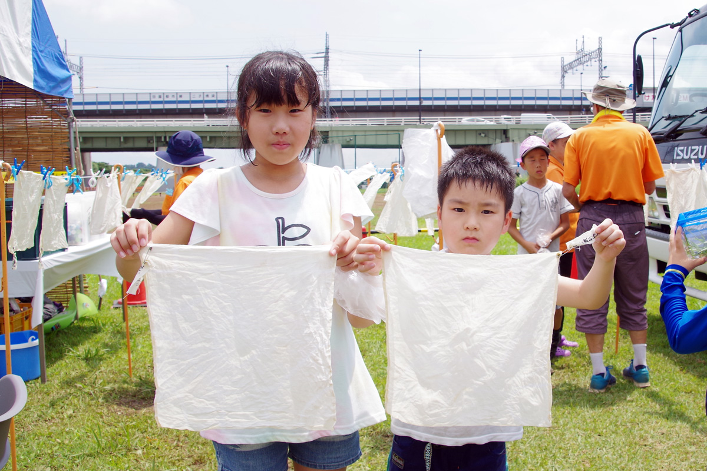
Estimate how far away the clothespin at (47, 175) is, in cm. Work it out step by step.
Edge pixels: (49, 167), (45, 189)
Actual size ≈ 15.1 cm
Apparent size = √((49 - 45)² + (189 - 167)²) = 22 px
Focal length ≈ 500 px
Distance = focal length × actual size / apparent size = 500 × 15.1 / 22 = 343.2 cm
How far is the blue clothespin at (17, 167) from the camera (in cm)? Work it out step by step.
Edge pixels: (24, 160), (14, 180)
Actual size ≈ 13.0 cm
Apparent size = √((24 - 14)² + (180 - 160)²) = 22 px
Distance = focal length × actual size / apparent size = 500 × 13.0 / 22 = 295.5 cm
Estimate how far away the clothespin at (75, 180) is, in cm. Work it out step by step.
Edge pixels: (64, 166), (81, 193)
Actual size ≈ 27.5 cm
Apparent size = √((81 - 64)² + (193 - 166)²) = 32 px
Distance = focal length × actual size / apparent size = 500 × 27.5 / 32 = 429.7 cm
